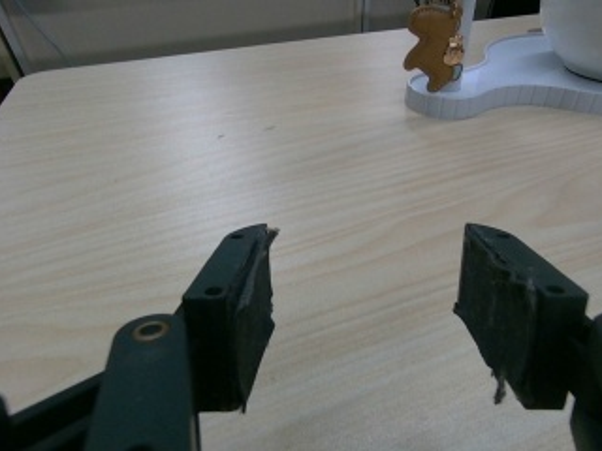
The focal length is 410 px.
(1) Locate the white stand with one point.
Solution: (537, 85)
